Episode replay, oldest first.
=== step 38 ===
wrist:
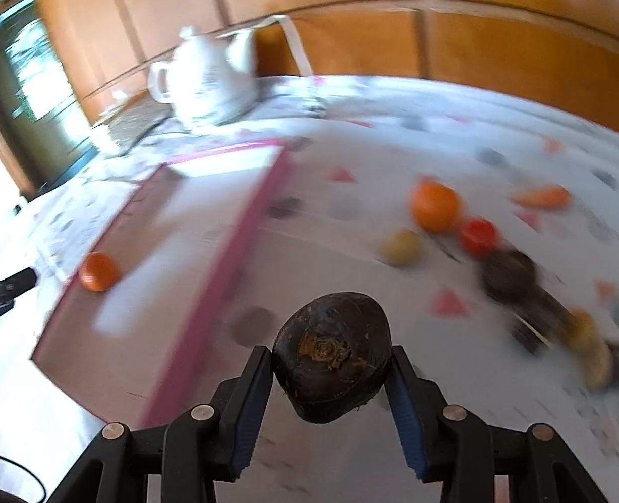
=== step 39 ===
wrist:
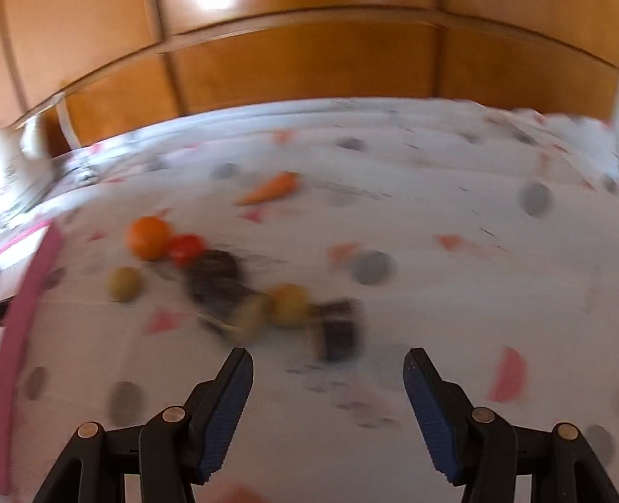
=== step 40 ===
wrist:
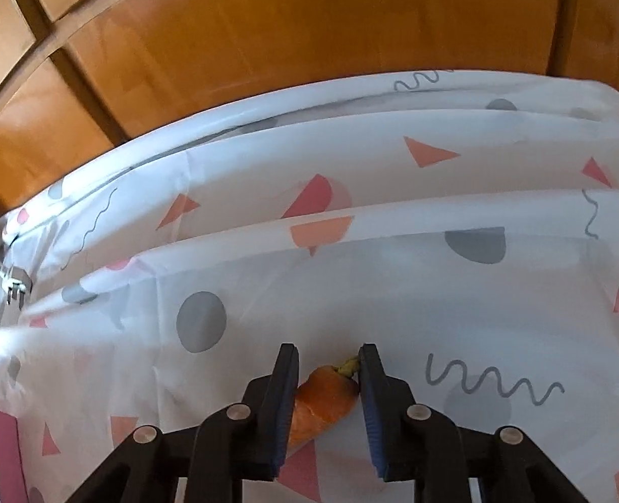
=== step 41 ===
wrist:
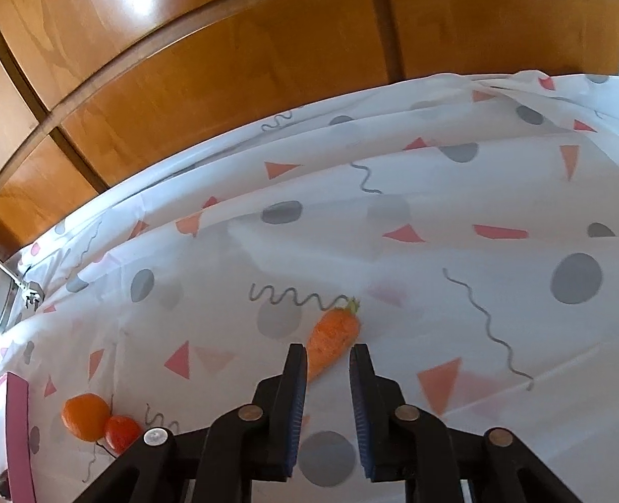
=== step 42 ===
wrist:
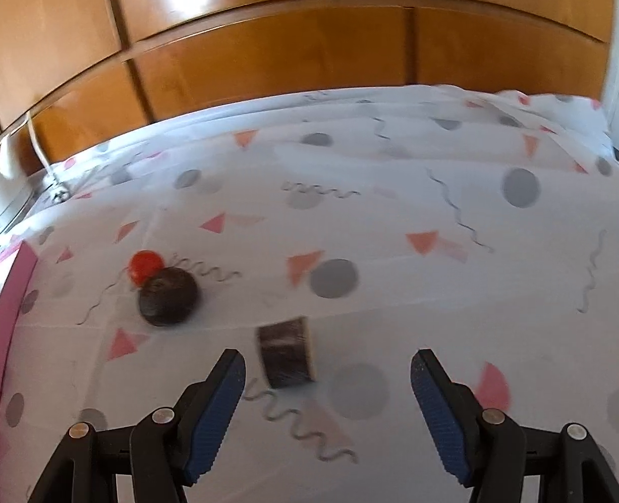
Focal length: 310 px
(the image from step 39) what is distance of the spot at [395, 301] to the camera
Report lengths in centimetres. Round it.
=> 19 centimetres
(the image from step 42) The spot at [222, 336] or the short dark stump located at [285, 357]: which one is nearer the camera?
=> The short dark stump located at [285, 357]
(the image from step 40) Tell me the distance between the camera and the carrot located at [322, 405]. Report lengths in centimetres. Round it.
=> 10 centimetres
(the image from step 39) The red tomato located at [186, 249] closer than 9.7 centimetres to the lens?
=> Nope
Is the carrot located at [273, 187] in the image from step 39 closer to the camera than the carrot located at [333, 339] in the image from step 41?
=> Nope
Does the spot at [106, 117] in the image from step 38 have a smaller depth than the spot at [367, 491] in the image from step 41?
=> Nope
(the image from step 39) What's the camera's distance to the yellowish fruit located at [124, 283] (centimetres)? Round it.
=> 20 centimetres
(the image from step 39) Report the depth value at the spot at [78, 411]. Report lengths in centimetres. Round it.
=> 14 centimetres
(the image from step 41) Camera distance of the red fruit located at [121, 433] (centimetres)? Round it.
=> 15 centimetres
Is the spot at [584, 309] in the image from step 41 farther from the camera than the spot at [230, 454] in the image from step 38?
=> Yep
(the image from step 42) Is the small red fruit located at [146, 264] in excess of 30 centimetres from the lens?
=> Nope
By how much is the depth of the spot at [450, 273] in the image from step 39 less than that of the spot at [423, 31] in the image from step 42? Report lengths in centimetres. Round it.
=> 12 centimetres
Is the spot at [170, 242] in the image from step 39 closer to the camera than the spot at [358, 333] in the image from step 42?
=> Nope
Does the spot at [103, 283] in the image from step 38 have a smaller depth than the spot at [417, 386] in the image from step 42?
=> Nope
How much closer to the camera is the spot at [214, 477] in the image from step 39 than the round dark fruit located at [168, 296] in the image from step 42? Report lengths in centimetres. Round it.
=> 6 centimetres
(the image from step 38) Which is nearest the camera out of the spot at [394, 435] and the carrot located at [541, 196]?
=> The spot at [394, 435]
